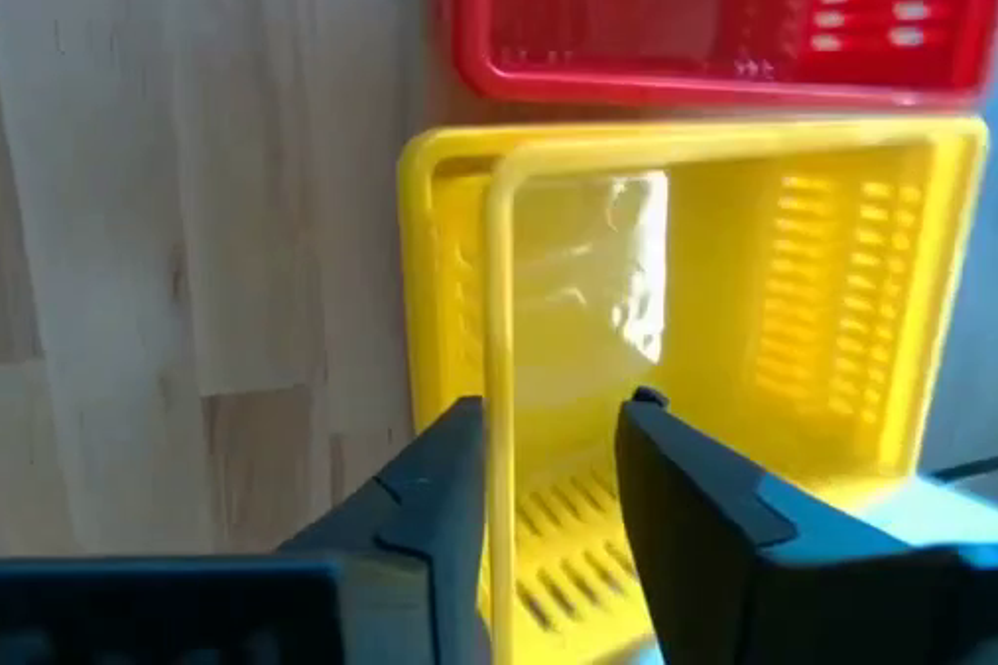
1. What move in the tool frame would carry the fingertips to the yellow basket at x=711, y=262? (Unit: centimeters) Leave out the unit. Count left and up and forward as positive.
(-8.4, -2.1, 17.3)
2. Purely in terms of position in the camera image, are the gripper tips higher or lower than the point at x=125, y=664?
Higher.
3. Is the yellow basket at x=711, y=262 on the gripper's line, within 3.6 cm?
No.
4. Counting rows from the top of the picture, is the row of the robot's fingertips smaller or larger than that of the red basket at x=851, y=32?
Larger.
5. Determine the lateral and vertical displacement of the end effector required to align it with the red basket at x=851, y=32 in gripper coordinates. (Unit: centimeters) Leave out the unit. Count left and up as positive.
(-13.8, 7.3)
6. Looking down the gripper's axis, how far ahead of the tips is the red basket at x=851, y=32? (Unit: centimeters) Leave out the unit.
19.4
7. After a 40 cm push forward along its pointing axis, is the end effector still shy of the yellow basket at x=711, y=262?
No.
